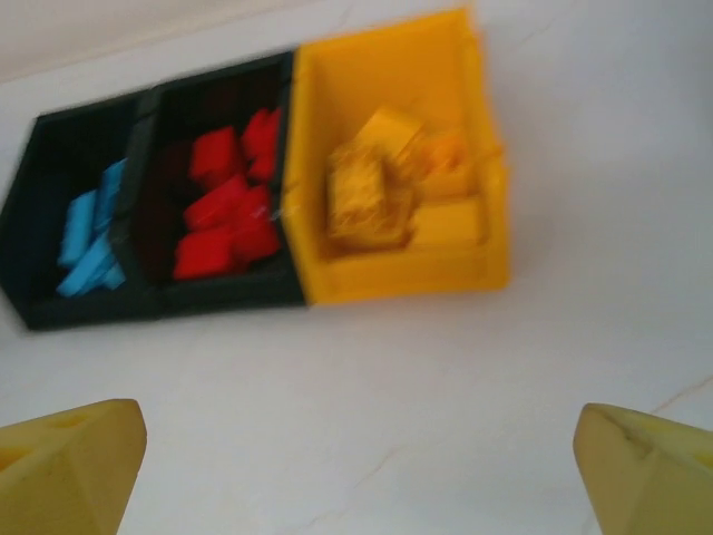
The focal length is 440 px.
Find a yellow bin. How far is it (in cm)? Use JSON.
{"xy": [417, 67], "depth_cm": 31.2}
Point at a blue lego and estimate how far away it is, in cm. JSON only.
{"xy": [78, 227], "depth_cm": 36.3}
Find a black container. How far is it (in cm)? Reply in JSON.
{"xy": [196, 105], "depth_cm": 34.7}
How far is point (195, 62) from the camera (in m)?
0.47
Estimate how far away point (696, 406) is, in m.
0.22
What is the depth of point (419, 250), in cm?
26.2
